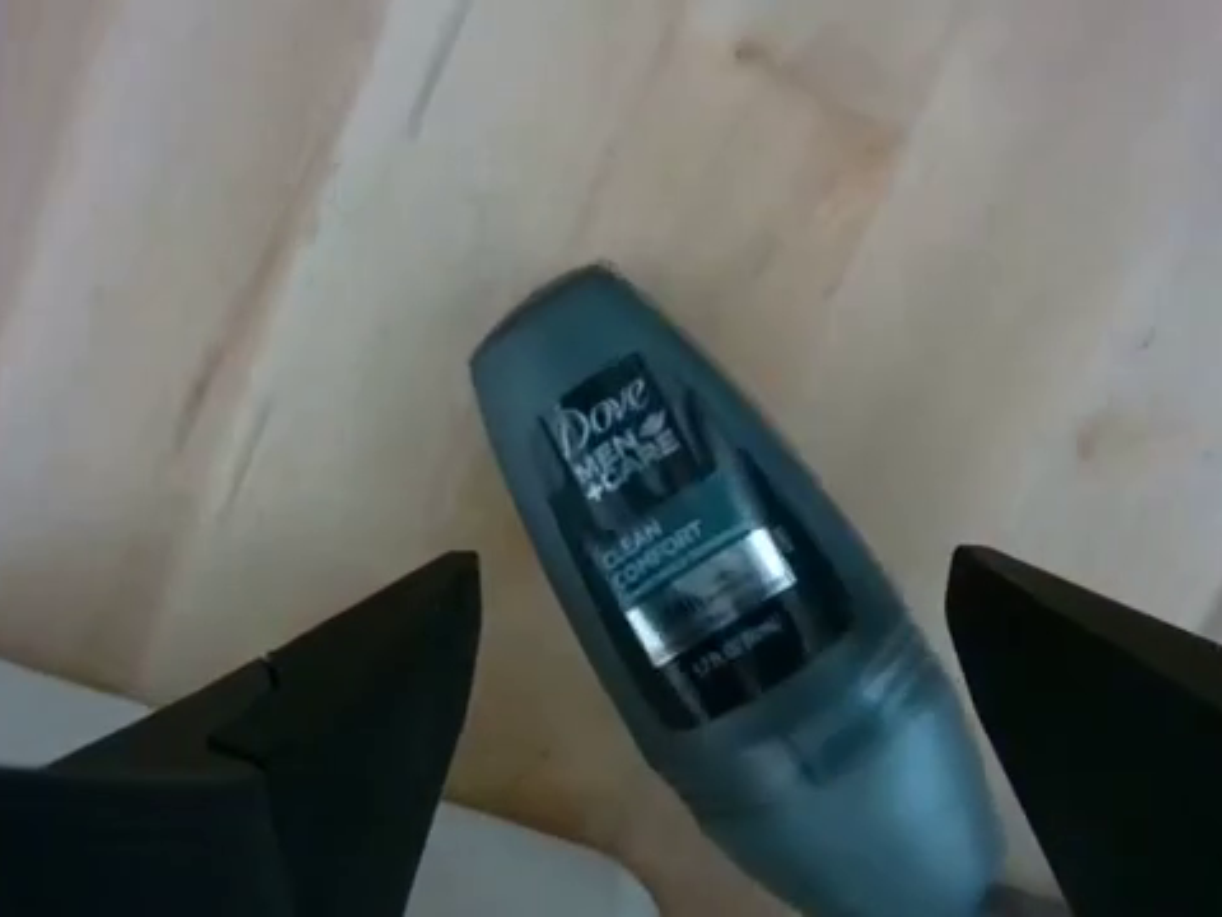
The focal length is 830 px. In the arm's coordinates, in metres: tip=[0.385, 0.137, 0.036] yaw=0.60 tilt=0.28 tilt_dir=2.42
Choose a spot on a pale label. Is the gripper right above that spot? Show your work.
Pale label: at (698, 574)
Going straight down, the gripper lands at: (734, 588)
Offset right in the picture: about -0.005 m
Offset up in the picture: about 0.002 m
Picture right, in the arm's axes = (cos(yaw), sin(yaw)) = (cos(0.60), sin(0.60)) = (0.825, 0.565)
Picture up, in the arm's axes = (-sin(yaw), cos(yaw)) = (-0.565, 0.825)
Move = offset right * picture right + offset up * picture up = -0.005 * (0.825, 0.565) + 0.002 * (-0.565, 0.825) = (-0.005, -0.001) m
Target = tip + move = (0.385, 0.137) + (-0.005, -0.001) = (0.380, 0.136) m
Length of the move = sqrt((-0.005)^2 + (-0.001)^2) = 0.005 m
Lined up (within 0.02 m)? 0.005 < 0.02, so yes
